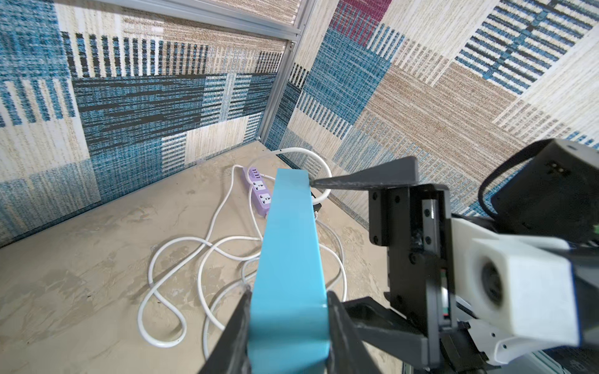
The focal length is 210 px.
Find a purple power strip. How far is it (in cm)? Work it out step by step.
Position in the image: (260, 194)
Opposite edges: (257, 170), (264, 216)
Size in pixels = sqrt((264 - 257)**2 + (216 - 170)**2) = 47 px
Actual size ~ 14.7 cm
Distance from the camera = focal length * actual size / size in pixels = 210 * 14.7 / 47 = 65.7 cm
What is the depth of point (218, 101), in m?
0.589
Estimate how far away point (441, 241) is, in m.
0.159
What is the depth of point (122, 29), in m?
0.319
